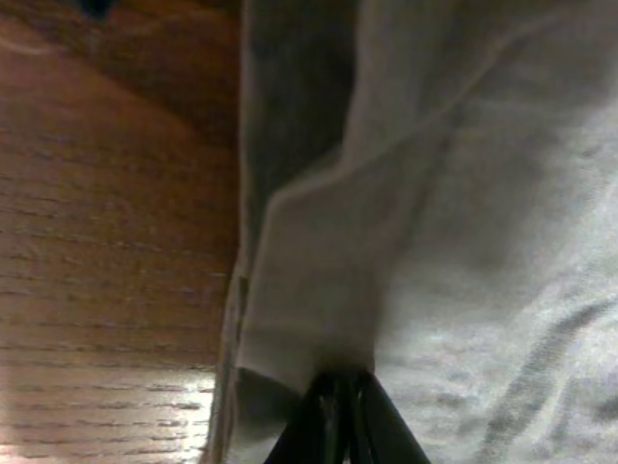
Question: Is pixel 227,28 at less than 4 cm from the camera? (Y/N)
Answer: N

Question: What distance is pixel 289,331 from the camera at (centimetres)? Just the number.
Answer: 9.6

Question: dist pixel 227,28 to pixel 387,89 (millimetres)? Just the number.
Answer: 29

